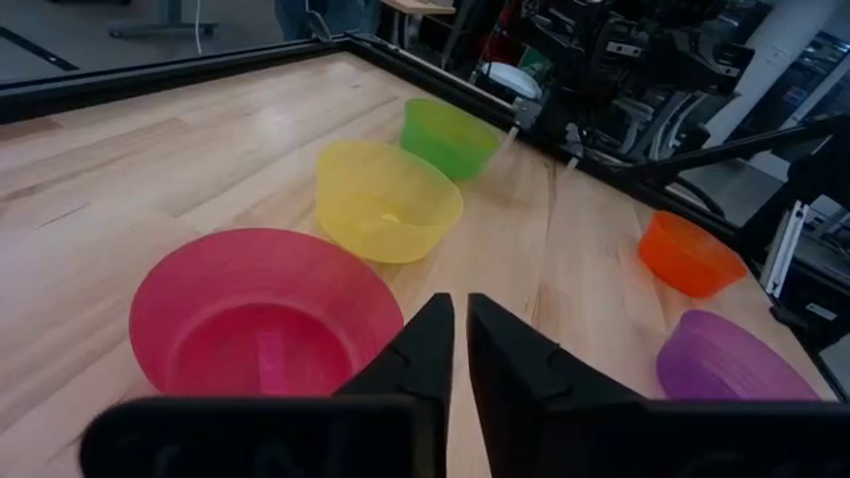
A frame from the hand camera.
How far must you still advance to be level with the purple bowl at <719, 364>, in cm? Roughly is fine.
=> Approximately 20 cm.
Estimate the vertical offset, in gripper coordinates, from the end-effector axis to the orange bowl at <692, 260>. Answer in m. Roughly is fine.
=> The TCP, moving up or down in the end effector's frame to center on the orange bowl at <692, 260>, needs to go 0.12 m down.
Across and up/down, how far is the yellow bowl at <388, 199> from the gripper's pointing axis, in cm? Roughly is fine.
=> It's 5 cm left and 4 cm down in the gripper's frame.
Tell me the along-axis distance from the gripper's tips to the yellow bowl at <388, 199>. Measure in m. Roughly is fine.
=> About 0.28 m, forward only.
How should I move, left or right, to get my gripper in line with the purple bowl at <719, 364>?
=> right
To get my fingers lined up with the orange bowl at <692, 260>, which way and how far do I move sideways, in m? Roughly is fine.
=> Looks like 0.27 m right.
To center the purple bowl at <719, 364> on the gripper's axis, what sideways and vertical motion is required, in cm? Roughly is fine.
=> The in-plane displacement from the gripper axis to the purple bowl at <719, 364> amounts to 23 cm right and 16 cm down.
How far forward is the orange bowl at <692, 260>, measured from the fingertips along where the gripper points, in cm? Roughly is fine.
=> It's 33 cm.
